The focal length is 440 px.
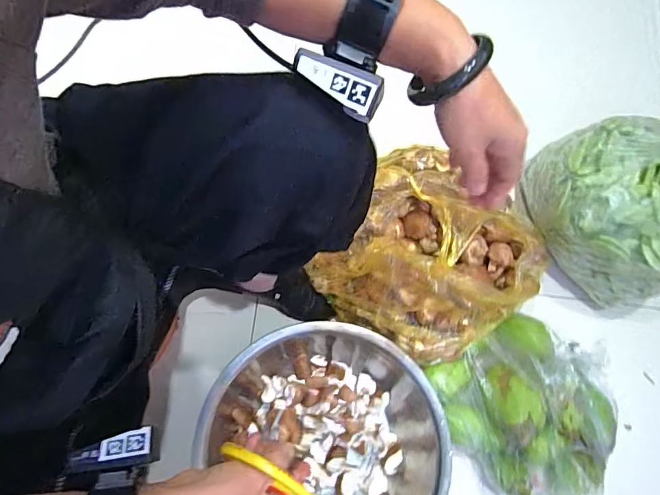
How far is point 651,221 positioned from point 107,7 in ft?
2.402

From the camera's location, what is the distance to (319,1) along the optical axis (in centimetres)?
30.5

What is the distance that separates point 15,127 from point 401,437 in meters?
0.731

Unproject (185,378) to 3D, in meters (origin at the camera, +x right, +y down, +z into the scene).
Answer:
(-0.246, 0.223, 0.747)

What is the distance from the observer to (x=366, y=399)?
74.7cm

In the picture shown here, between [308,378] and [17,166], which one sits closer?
[17,166]

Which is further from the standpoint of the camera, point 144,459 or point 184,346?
point 184,346

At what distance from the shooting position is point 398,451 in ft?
2.383

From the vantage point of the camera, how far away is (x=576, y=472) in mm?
592

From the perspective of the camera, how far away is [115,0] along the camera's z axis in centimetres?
23.5

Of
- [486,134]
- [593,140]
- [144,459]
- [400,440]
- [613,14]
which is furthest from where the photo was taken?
[613,14]

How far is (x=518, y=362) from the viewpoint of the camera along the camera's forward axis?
0.690 meters

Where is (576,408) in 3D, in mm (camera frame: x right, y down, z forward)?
(380, 249, 678)

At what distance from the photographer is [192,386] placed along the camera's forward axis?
74.2 centimetres

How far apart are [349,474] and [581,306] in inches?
20.49

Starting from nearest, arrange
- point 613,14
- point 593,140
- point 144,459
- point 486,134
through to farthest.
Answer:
point 486,134, point 144,459, point 593,140, point 613,14

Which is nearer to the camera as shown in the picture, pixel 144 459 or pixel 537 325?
pixel 144 459

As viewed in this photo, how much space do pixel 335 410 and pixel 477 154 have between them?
0.525 m

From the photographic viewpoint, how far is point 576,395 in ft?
2.229

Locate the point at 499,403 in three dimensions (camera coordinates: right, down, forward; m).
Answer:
(0.263, 0.241, 0.680)

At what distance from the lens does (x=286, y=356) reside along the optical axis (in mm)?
738

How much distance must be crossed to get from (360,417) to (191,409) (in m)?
0.277

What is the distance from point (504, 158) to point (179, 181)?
28.5 centimetres
